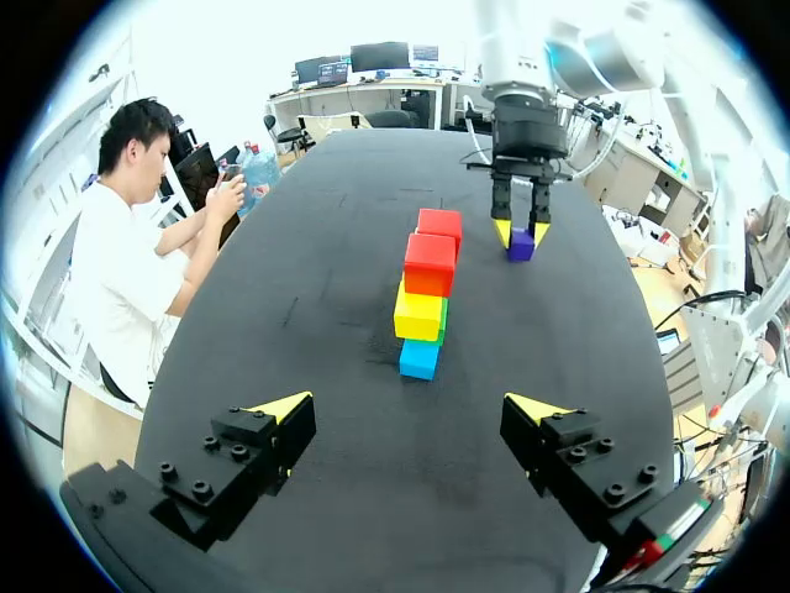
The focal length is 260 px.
Which half of the photo should I crop off to keep the purple cube at [522, 243], left or right? -> left
Which way does the purple cube at [522, 243] travel if it's shoved outward, away from the photo's middle, left or right? -> right
If something moved straight from the lens to each object at the same pace, which trip, to the purple cube at [522, 243] or the yellow cube at [417, 311], would be quicker? -> the yellow cube
To make the yellow cube at [417, 311] as far from the camera as the purple cube at [522, 243], which way would the yellow cube at [417, 311] need to move, toward the camera or away from the camera? -> away from the camera
